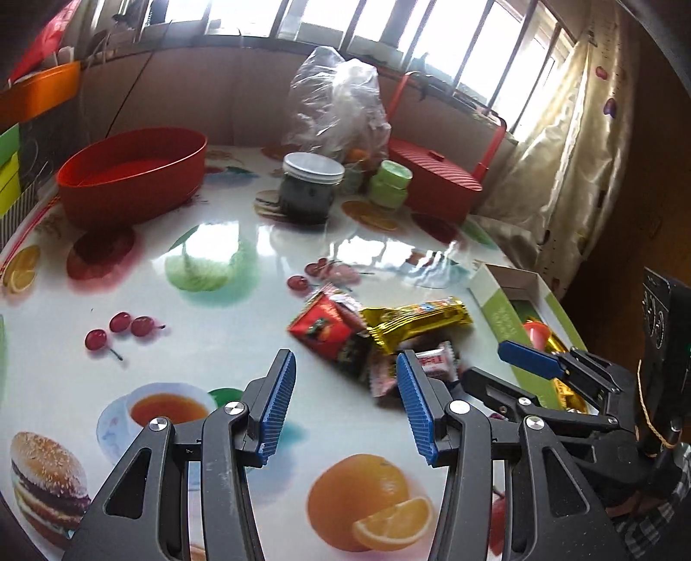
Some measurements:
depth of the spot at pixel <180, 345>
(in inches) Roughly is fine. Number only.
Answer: 6
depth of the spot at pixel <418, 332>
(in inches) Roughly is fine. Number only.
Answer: 8
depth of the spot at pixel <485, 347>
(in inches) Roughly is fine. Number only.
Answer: 9
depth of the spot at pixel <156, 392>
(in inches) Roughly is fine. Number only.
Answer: 5
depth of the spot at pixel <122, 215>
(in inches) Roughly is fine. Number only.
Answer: 7
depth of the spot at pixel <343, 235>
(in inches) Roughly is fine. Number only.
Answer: 12
